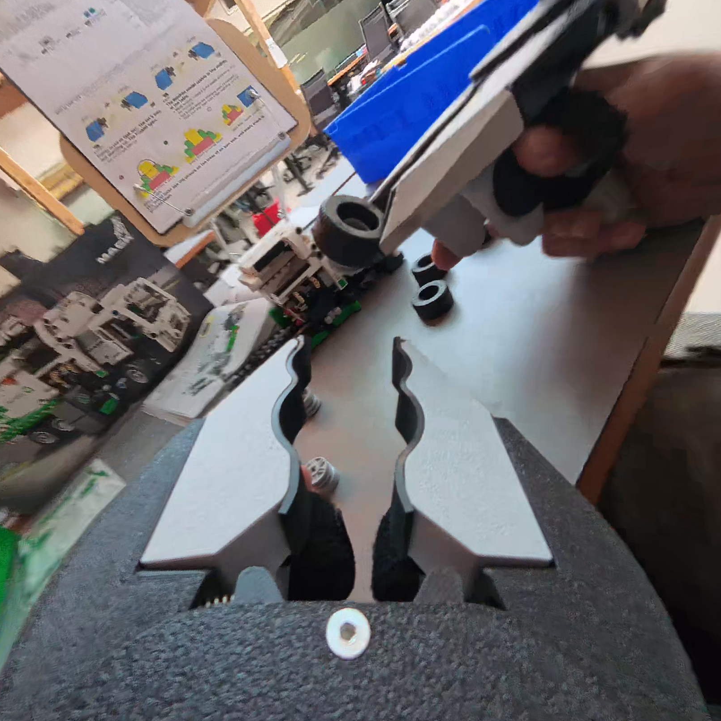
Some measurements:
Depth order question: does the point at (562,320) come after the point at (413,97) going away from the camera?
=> No.
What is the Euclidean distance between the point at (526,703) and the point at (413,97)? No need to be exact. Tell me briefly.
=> Around 22 in, point to point.
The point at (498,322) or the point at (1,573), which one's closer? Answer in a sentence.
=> That's the point at (498,322).
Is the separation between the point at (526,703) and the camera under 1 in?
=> No.
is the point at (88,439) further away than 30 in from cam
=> No.
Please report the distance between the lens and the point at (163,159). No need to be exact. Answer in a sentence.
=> It's about 22 in away.
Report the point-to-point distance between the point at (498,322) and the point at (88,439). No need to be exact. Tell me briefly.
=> approx 20 in
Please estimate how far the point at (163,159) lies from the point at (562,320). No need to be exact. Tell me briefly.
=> Approximately 24 in.
